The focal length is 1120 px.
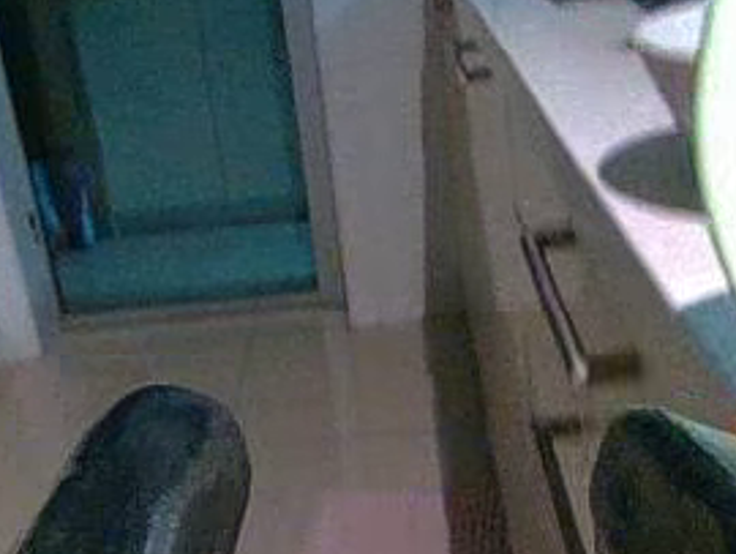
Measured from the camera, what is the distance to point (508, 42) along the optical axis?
824 millimetres

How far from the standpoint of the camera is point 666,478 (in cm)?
8.8

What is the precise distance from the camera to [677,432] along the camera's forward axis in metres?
0.094

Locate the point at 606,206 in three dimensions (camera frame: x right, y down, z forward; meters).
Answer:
(0.099, -0.029, 0.463)

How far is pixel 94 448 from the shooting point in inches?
3.36

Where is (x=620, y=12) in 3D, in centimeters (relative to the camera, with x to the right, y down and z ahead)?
(19.4, -20.3, 87.1)

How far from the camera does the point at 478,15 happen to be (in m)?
0.984

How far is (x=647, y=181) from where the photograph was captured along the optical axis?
480 millimetres

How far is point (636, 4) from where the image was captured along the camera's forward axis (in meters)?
0.880

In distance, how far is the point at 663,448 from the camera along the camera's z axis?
9.2cm

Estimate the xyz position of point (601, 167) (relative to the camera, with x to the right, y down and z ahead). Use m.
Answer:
(0.106, -0.049, 0.509)

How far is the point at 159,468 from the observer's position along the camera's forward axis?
0.271 feet
